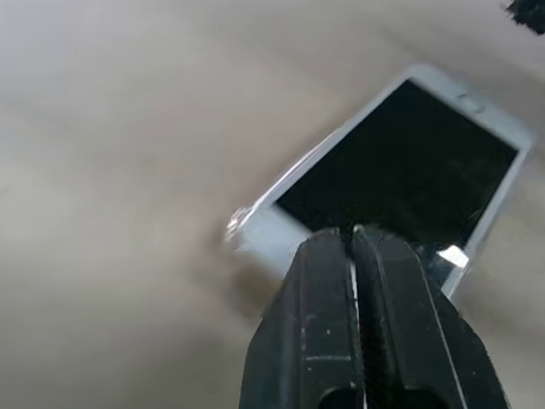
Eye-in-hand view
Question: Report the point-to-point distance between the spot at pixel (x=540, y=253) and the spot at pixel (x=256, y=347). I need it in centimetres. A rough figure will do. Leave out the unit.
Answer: 12

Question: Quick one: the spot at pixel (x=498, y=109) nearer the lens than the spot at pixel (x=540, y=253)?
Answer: No

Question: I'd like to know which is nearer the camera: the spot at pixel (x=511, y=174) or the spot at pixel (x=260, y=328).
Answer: spot at pixel (x=260, y=328)

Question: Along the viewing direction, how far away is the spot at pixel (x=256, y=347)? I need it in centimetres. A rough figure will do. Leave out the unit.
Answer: 7

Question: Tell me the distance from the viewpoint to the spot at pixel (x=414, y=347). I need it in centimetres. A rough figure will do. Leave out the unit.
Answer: 6

